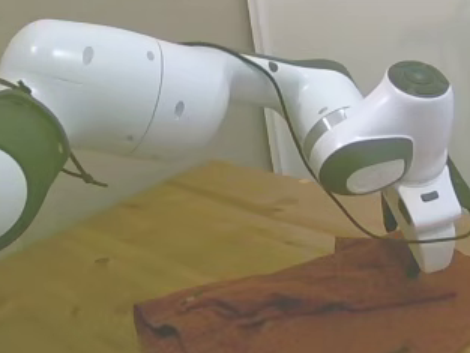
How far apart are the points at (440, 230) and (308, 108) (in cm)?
21.9
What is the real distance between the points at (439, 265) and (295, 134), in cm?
24.5
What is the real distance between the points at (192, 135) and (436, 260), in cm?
38.1
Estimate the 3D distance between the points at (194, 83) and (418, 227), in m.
0.343
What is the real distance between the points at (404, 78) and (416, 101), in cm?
3.0
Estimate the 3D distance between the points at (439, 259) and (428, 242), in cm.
3.4
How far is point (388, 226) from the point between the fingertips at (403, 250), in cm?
4.2
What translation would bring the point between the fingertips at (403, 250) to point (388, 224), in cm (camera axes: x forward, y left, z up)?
1.7, 2.0, 3.4
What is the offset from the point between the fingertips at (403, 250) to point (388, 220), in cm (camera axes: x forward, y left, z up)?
0.9, 2.1, 4.3
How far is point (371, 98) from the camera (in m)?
0.647
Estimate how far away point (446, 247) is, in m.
0.716
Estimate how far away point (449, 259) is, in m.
0.731
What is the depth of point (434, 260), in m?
0.723
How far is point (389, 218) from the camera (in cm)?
88.9
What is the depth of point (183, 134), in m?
0.494
